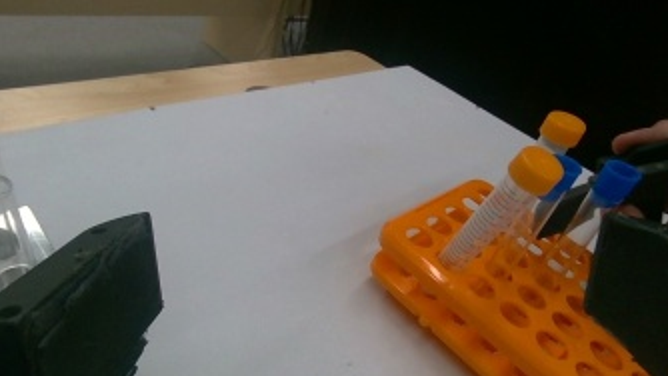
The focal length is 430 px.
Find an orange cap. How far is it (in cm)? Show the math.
Pixel: (537, 171)
Opposite edges: (520, 154), (552, 186)
Apparent size = √((552 - 520)² + (186 - 154)²) = 45 px
Physical size ≈ 1.9 cm
Distance = focal length · physical size / apparent size = 430 · 1.9 / 45 = 18.2 cm
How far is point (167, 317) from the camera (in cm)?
23.3
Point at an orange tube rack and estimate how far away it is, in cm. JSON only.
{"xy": [519, 331], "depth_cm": 22.2}
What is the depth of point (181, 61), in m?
1.983
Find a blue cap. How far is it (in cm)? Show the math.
Pixel: (619, 177)
Opposite edges: (595, 200), (631, 164)
Apparent size = √((631 - 595)² + (200 - 164)²) = 51 px
Physical size ≈ 2.4 cm
Distance = focal length · physical size / apparent size = 430 · 2.4 / 51 = 20.2 cm
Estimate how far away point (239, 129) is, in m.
0.394
